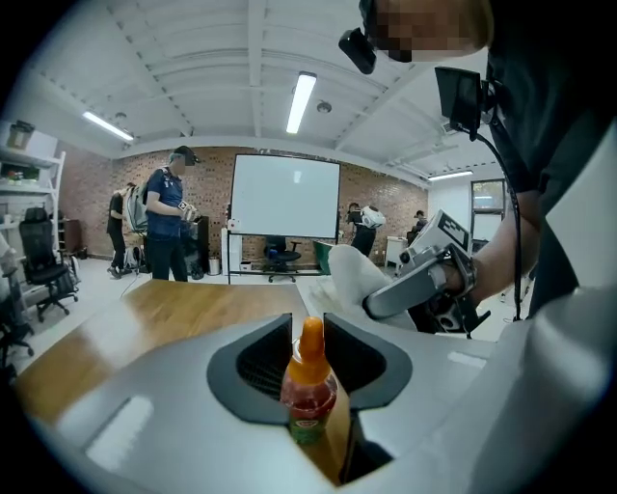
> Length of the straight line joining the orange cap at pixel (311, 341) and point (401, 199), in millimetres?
4563 mm
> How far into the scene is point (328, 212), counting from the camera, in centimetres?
158 cm
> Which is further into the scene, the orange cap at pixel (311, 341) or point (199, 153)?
point (199, 153)
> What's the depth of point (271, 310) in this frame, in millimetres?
372 mm
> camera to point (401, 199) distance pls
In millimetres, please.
3619 mm
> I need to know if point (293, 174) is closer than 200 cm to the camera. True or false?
true
